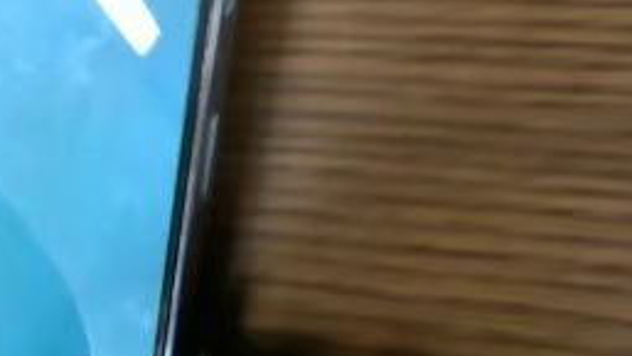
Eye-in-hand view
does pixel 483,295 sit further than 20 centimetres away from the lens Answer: no
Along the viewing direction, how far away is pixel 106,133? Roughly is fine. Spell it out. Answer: nine centimetres
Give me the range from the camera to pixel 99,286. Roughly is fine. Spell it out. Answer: ten centimetres
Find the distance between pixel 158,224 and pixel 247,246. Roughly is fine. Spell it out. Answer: one centimetre
